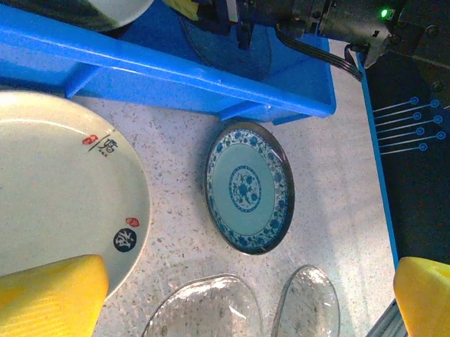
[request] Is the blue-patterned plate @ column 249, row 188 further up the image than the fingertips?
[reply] Yes.
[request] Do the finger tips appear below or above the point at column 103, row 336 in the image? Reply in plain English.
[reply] The finger tips appear above the point at column 103, row 336 in the image.
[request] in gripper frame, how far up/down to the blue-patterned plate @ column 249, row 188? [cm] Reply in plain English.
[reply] For the arm to point straight at the blue-patterned plate @ column 249, row 188, its up/down shift in the gripper's frame is 11.3 cm down.
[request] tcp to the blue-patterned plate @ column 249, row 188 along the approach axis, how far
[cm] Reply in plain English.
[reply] In the pointing direction, the distance still to close between the jaws and the blue-patterned plate @ column 249, row 188 is 23.2 cm.
